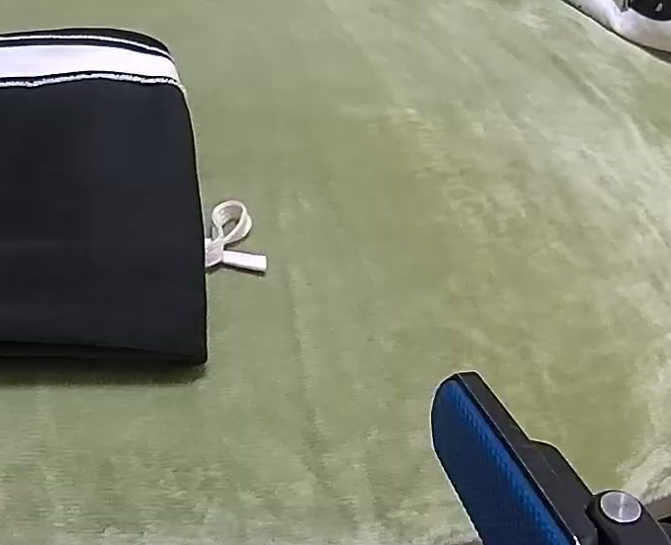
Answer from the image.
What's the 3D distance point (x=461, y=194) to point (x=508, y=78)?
21.1 centimetres

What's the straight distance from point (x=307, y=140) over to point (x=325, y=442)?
23.4 centimetres

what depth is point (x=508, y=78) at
57.6 centimetres

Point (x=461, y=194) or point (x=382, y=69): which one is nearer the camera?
point (x=461, y=194)

